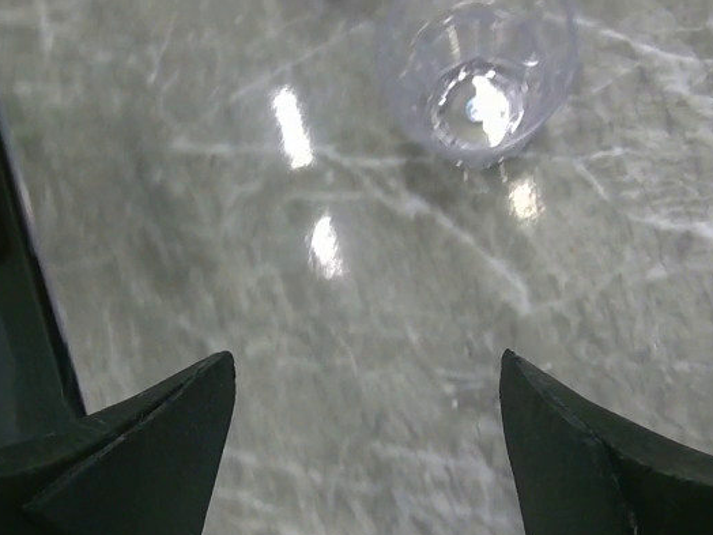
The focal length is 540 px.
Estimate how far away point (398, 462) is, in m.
0.332
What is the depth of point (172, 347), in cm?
35.9
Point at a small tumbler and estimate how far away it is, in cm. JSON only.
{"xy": [476, 57], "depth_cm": 30.6}
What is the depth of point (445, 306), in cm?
31.9
